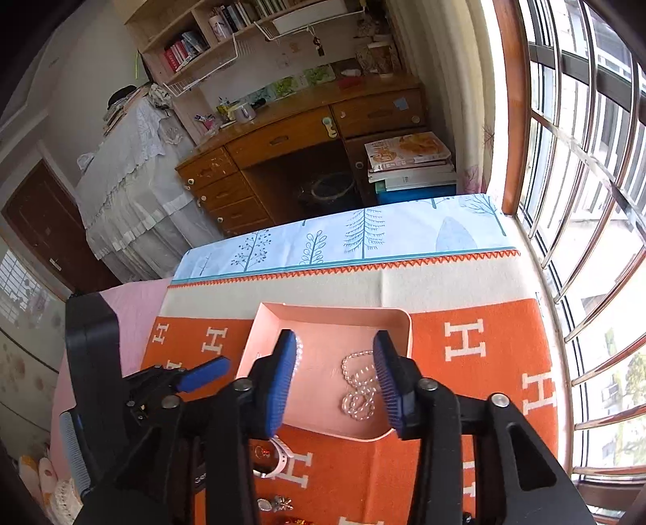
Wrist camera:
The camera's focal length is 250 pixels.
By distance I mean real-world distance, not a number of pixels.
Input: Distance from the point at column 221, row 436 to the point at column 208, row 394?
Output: The distance is about 30.7 cm.
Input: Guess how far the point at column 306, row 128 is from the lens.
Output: That's 83.4 cm.
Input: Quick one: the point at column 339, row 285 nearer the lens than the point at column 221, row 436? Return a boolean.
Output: False
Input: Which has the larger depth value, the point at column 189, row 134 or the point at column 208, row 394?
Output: the point at column 189, row 134
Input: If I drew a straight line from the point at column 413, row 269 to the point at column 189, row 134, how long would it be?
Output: 148.0 cm
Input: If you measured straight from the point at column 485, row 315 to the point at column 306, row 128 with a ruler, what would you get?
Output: 90.7 cm or so.
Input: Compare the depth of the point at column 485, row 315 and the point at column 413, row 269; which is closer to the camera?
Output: It looks like the point at column 485, row 315 is nearer.
